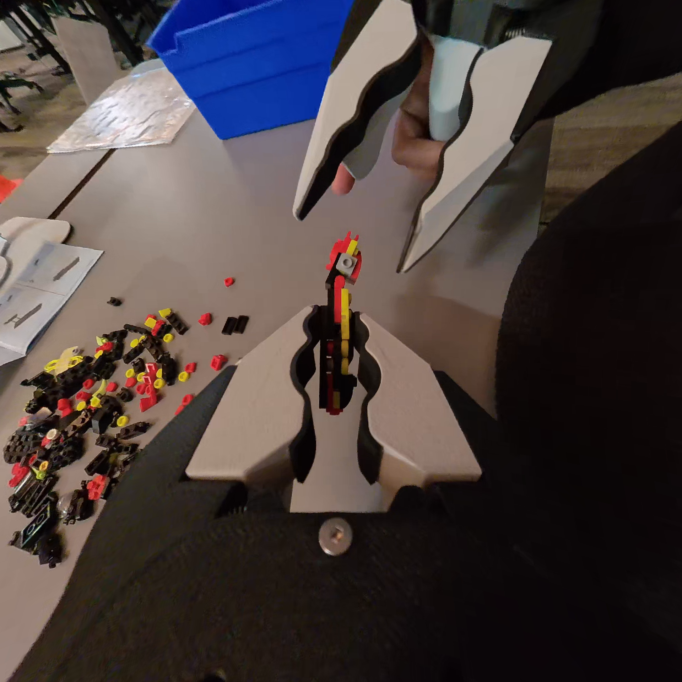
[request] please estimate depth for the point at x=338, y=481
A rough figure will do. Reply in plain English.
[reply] As far as I can tell, the point at x=338, y=481 is 17 centimeters from the camera.
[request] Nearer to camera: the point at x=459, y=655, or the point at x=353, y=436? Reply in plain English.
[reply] In the depth comparison of the point at x=459, y=655 and the point at x=353, y=436, the closer one is the point at x=459, y=655.
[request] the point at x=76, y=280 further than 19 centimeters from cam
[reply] Yes.
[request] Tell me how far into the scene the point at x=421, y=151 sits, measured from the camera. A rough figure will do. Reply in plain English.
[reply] The point at x=421, y=151 has a depth from the camera of 18 centimeters.
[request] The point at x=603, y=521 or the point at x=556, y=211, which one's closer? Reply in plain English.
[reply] For the point at x=556, y=211 versus the point at x=603, y=521, closer to the camera is the point at x=603, y=521.
